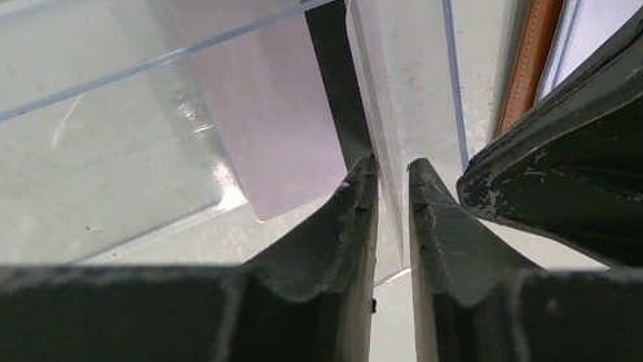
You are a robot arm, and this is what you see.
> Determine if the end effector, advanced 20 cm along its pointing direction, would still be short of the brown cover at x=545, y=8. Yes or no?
no
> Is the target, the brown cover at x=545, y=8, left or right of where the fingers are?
right
